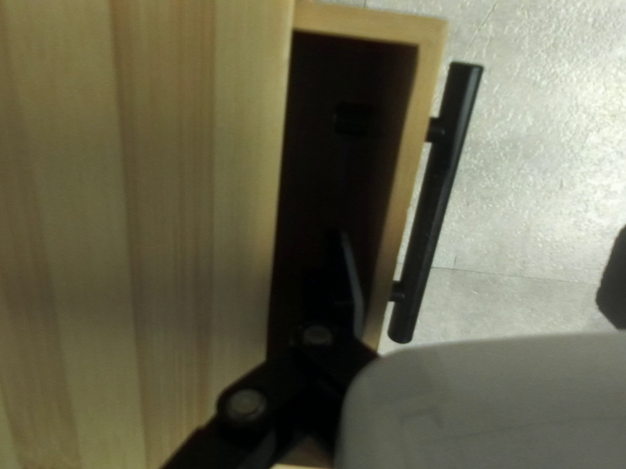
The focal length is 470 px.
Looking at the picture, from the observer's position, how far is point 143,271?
12.2 centimetres

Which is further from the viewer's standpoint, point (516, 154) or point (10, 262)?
point (516, 154)

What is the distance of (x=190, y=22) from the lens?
0.313 ft

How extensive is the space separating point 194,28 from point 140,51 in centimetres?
1.3

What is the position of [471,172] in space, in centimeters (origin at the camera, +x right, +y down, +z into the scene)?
(9.2, -3.6, 27.4)

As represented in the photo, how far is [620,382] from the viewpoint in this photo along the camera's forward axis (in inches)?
2.89

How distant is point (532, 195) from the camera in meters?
0.280

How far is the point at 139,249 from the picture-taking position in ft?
0.390

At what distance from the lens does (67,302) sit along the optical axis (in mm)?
126

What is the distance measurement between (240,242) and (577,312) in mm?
283

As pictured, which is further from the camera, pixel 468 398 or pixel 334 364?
pixel 334 364

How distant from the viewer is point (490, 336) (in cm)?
32.6

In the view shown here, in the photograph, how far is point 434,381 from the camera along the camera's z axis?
7.7 cm

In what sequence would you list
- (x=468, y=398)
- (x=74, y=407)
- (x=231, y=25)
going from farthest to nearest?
(x=74, y=407) > (x=231, y=25) > (x=468, y=398)

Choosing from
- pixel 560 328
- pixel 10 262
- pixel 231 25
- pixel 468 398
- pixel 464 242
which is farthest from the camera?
pixel 560 328

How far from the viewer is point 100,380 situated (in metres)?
0.138

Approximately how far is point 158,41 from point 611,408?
10.4 centimetres

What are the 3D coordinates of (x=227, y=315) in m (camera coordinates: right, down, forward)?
(-0.023, 0.022, 0.127)

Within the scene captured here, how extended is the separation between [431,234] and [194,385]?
113 mm

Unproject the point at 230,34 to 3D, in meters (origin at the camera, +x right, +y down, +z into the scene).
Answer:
(-0.017, -0.041, 0.096)

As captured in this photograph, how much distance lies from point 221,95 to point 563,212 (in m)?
0.251

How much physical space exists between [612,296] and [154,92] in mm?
145

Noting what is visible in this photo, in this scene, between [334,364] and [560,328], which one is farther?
[560,328]
